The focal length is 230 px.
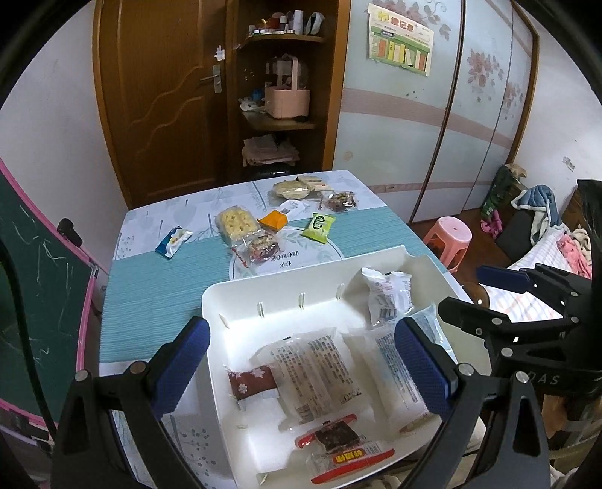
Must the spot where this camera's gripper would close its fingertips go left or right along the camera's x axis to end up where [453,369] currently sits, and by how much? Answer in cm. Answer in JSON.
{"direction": "right", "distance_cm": 5.7}

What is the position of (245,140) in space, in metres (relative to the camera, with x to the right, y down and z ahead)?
(-0.339, -0.722, 1.297)

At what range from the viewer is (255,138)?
128.3 centimetres

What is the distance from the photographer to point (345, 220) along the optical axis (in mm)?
481

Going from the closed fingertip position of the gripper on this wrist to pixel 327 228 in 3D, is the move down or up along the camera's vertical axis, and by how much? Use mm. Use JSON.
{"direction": "up", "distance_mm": 87}

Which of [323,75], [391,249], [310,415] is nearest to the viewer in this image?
[310,415]

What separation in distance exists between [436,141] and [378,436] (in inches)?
57.17

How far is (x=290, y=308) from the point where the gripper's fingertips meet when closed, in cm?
19.6

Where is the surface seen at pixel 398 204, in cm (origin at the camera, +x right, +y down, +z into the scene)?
(64.2, -32.7, 137.8)

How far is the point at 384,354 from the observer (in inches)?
9.89

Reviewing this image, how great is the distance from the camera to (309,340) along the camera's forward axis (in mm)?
253

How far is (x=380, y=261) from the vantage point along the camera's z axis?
31.5cm

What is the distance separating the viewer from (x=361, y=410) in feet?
0.751

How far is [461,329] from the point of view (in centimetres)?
11.2

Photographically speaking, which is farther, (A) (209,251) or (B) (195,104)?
(B) (195,104)

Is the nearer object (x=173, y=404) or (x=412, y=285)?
(x=173, y=404)

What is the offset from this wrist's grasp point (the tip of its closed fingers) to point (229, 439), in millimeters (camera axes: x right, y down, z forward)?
(-62, 129, 21)

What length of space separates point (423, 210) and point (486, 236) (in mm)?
803

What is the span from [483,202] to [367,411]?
2.548 metres

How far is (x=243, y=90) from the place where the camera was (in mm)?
1094

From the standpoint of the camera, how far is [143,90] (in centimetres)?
84.9

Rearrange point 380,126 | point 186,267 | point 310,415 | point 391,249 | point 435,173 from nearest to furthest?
point 310,415
point 391,249
point 186,267
point 380,126
point 435,173

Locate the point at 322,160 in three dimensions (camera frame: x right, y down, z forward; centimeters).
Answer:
(10.2, -42.4, 96.8)

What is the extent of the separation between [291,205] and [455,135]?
134.4 centimetres

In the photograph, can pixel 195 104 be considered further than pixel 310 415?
Yes

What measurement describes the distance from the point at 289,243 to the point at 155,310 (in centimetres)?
26.4

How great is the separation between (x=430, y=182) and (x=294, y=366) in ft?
5.031
